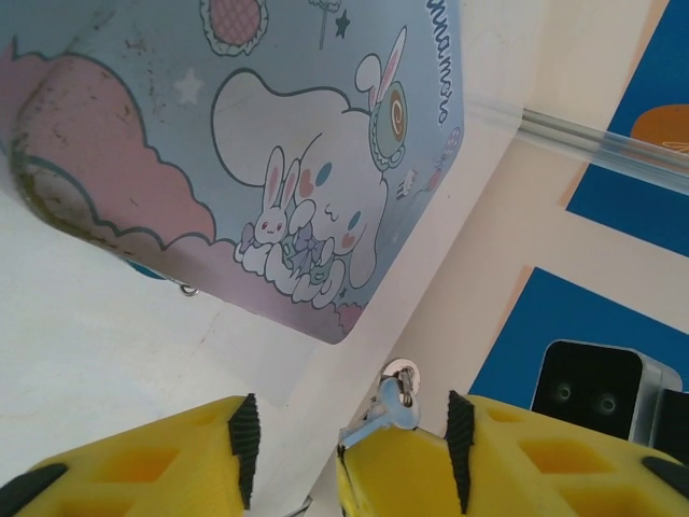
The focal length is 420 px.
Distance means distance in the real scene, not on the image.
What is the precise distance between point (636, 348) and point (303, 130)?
26.84 inches

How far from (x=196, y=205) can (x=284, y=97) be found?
1.28 inches

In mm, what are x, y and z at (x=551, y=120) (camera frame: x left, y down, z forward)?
(-359, -239, 729)

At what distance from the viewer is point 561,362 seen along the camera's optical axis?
0.172m

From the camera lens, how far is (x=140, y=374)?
209 mm

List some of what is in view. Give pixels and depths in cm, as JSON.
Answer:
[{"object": "padlock", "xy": [163, 271], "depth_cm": 9.0}, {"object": "tin", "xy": [162, 140], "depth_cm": 7.6}, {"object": "key", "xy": [379, 417], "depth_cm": 11.2}]

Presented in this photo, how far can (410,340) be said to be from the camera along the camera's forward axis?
2.282ft

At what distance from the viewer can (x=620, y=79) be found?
59.1 centimetres

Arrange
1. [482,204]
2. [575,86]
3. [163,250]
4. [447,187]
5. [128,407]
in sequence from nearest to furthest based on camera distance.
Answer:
[163,250]
[128,407]
[447,187]
[575,86]
[482,204]

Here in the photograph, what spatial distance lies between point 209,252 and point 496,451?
73 millimetres

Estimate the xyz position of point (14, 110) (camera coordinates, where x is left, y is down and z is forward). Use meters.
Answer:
(0.046, -0.020, 0.058)

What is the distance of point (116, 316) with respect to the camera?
18.1 cm

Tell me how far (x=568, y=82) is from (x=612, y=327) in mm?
378

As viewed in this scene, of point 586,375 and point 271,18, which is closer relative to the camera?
point 271,18

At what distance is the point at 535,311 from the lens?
26.11 inches

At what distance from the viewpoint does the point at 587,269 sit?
26.14 inches

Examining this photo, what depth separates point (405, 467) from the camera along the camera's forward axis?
0.106 meters
